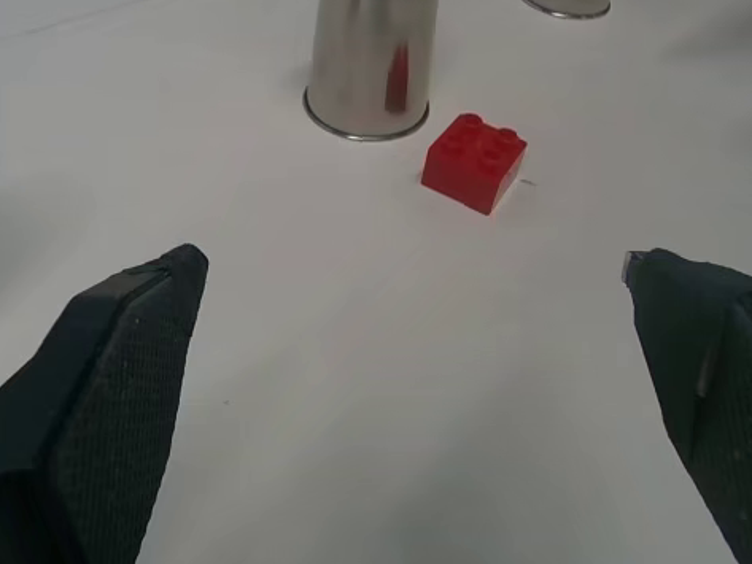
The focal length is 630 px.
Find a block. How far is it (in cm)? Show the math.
Pixel: (474, 164)
Edges: (455, 199), (490, 125)
Span in the image = √((490 - 455)² + (199 - 125)²) = 82 px
True span ≈ 3.4 cm
Distance from the camera = focal length · true span / span in the image = 630 · 3.4 / 82 = 26.1 cm
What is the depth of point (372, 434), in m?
0.173
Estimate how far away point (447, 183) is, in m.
0.252
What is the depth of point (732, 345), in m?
0.072
